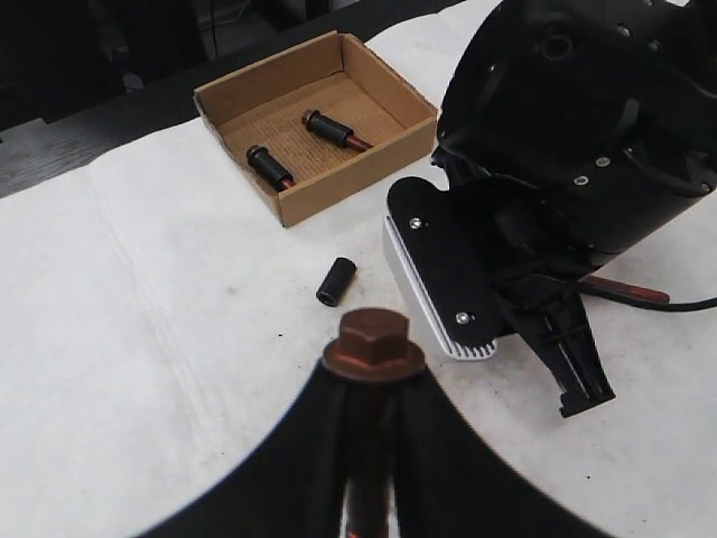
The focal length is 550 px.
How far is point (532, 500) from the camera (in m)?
0.069
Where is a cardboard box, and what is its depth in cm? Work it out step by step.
Position in the image: (348, 181)
Opposite edges: (235, 162), (400, 75)
Apparent span = √((400 − 235)² + (162 − 75)²) = 187 px
Actual span ≈ 16.4 cm
Distance = focal length × actual span ÷ apparent span = 550 × 16.4 ÷ 187 = 48.2 cm
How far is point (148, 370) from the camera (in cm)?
37.4
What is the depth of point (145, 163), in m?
0.490
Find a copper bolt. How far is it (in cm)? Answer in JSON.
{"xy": [372, 349], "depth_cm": 10.5}
